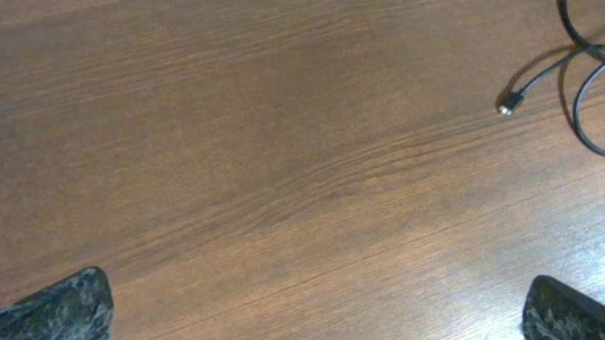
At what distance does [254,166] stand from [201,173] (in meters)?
0.052

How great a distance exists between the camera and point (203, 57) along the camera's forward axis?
451mm

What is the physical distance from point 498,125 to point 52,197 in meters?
0.459

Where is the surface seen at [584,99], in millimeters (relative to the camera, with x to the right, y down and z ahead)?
(329, -82, 476)

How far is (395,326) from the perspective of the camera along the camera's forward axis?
41.6cm

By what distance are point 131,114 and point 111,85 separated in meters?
0.037

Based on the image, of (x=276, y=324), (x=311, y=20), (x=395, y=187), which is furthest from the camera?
(x=311, y=20)

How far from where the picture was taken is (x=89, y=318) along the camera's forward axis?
0.292ft

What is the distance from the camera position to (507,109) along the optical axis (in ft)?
1.519

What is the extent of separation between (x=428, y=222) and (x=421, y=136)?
91 millimetres

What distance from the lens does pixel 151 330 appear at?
400mm

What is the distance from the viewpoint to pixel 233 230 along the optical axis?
0.421 metres

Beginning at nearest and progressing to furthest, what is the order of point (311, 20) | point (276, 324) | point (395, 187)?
1. point (276, 324)
2. point (395, 187)
3. point (311, 20)

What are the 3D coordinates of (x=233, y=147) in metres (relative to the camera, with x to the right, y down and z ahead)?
(-0.068, -0.023, 0.436)

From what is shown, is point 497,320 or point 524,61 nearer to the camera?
point 497,320

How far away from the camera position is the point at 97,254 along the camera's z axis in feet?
1.340

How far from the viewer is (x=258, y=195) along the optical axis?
42.9 centimetres

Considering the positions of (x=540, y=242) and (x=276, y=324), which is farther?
(x=540, y=242)

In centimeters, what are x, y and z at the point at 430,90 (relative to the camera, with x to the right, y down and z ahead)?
(14.2, -8.8, 46.3)

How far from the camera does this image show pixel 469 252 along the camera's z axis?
43.4 cm

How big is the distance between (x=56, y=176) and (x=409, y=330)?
0.367 meters

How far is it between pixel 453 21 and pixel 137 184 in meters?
0.387

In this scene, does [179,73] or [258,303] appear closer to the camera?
[258,303]
